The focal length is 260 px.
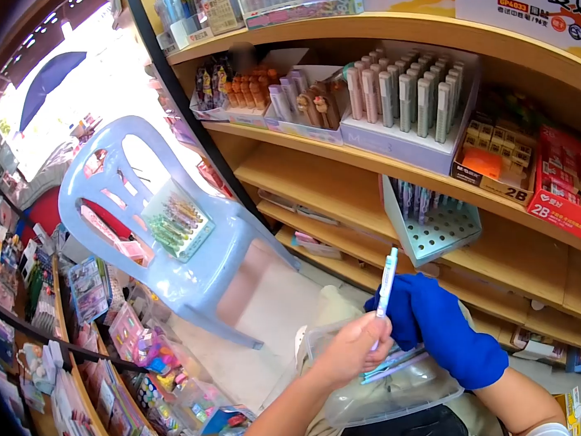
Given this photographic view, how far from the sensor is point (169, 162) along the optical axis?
787mm

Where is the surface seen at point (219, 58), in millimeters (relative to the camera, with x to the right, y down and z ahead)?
(-190, -372, 505)

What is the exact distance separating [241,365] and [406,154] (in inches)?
38.64

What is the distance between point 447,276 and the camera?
0.542m

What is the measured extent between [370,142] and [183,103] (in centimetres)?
52.9

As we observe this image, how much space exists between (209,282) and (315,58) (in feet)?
2.112

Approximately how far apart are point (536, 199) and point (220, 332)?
0.840m

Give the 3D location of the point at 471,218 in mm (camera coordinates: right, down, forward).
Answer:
(337, 2, 391)

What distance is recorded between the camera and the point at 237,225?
2.355 feet

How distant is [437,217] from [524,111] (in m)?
0.262

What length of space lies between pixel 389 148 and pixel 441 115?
8.9 centimetres

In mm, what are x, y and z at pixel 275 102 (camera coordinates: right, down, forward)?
(-34, -197, 409)

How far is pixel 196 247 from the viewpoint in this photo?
0.751m

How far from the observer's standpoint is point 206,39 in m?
0.374

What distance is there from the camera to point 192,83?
0.588 metres

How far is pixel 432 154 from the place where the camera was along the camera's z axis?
263 mm

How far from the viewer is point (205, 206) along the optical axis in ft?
2.716

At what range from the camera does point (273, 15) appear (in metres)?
0.234
